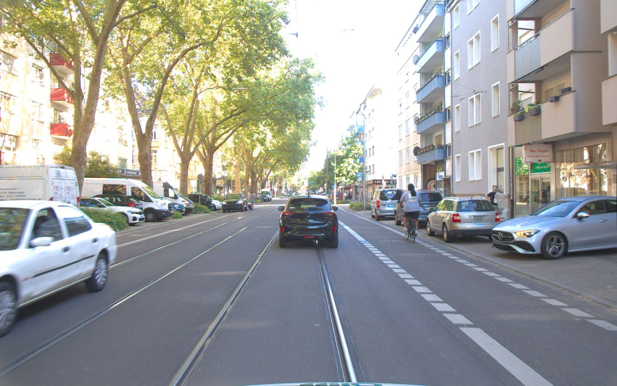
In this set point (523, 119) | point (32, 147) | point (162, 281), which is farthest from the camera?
point (32, 147)

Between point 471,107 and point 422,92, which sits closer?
point 471,107

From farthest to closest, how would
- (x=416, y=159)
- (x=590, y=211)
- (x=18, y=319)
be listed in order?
(x=416, y=159) → (x=590, y=211) → (x=18, y=319)

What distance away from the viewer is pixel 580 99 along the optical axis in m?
18.6

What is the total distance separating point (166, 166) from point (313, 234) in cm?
6913

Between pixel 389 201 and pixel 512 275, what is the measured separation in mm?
21084

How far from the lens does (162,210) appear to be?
30.6 meters

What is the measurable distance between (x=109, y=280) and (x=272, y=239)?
9.11 meters

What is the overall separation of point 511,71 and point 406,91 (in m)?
31.5

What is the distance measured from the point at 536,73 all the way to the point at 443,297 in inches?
666

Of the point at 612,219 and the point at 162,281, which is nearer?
the point at 162,281

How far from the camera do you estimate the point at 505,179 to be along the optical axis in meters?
30.1

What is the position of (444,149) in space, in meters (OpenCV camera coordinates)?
(10.25, -3.01, 40.74)

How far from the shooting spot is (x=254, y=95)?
43.8 metres

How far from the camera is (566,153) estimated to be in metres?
22.2

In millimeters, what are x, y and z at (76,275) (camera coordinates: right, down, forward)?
(-3277, 1135, 7183)

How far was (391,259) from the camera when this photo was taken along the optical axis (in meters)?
12.7

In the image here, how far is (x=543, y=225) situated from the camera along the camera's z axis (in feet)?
41.4

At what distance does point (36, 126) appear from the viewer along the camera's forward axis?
40878 mm

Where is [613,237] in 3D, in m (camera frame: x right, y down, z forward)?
(7.42, 1.13, 12.85)

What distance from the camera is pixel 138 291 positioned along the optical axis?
8.25m

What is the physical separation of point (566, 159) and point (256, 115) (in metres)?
29.3

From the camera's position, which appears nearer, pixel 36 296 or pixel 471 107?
pixel 36 296
